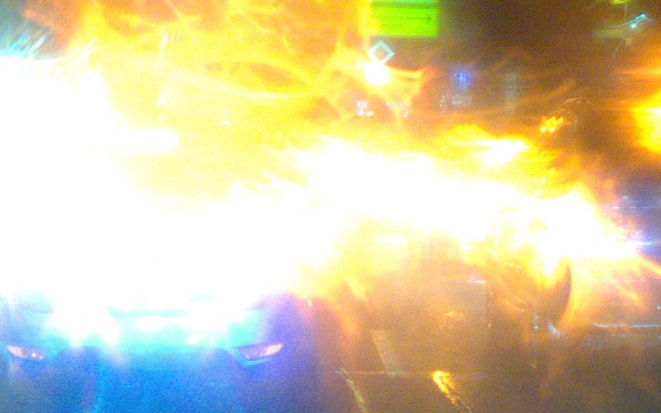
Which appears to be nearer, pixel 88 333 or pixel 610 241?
pixel 88 333

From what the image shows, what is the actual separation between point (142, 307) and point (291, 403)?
0.87m

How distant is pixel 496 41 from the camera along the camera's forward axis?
182 ft

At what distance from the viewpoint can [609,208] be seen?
35.4 ft

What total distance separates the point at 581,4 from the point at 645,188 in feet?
148

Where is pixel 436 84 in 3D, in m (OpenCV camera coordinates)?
(3.04, -3.47, 55.66)

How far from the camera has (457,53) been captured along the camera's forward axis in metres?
55.6

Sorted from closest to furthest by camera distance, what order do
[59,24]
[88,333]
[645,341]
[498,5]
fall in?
[88,333], [645,341], [59,24], [498,5]

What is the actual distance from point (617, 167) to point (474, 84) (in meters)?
41.0

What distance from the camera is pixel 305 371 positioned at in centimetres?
965

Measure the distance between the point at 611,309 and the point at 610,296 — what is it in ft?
0.30

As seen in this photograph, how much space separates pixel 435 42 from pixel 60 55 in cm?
2743

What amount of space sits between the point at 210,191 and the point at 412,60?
46238 mm

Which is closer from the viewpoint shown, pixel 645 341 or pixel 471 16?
pixel 645 341

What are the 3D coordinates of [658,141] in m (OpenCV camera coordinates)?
(1.81, -0.36, 10.77)

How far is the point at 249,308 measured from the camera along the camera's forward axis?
963 cm

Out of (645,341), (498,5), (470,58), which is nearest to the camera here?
(645,341)

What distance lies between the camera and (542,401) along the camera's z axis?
1093 centimetres

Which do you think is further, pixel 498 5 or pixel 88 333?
pixel 498 5

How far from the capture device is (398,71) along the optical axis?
55585 mm

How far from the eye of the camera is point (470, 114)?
5175cm

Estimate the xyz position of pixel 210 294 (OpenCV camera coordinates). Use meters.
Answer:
(-0.59, 0.44, 9.60)

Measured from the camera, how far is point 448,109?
55.7 metres
